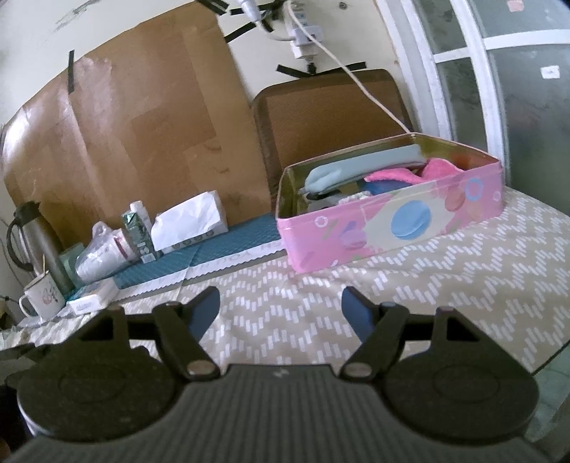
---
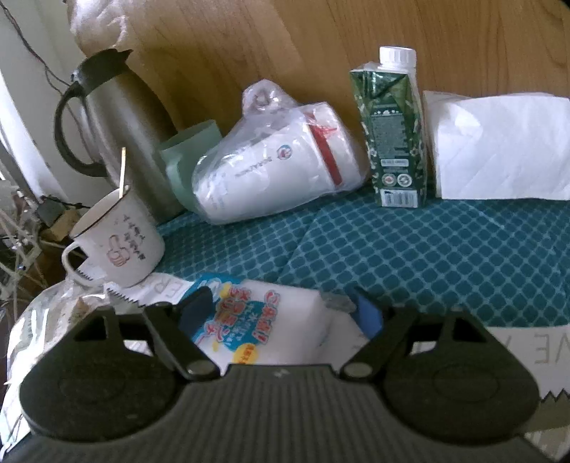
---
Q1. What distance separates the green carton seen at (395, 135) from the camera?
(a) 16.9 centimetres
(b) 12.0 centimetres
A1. a

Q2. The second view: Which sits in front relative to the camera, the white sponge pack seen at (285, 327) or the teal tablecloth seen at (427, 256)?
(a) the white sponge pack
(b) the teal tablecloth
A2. a

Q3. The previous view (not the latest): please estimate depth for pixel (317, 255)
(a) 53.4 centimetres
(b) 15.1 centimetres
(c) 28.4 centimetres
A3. c

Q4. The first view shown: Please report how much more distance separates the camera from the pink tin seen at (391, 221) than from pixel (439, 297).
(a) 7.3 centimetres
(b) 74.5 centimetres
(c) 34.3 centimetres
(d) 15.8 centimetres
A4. a

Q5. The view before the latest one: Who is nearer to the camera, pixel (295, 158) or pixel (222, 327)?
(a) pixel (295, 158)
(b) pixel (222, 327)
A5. b

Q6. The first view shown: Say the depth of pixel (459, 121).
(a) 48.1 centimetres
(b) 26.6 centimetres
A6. a

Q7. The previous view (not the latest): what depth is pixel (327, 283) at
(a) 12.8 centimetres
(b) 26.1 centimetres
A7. b

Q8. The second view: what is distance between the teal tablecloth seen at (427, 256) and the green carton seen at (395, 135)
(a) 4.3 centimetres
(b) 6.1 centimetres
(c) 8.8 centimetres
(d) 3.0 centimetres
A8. c

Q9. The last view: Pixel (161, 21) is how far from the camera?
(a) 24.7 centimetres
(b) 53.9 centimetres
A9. a

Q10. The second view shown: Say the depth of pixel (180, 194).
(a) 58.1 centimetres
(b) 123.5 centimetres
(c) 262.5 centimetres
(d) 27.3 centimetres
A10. d

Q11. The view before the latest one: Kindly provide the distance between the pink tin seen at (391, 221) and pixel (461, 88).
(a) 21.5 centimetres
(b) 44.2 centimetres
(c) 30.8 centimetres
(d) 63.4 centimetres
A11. b

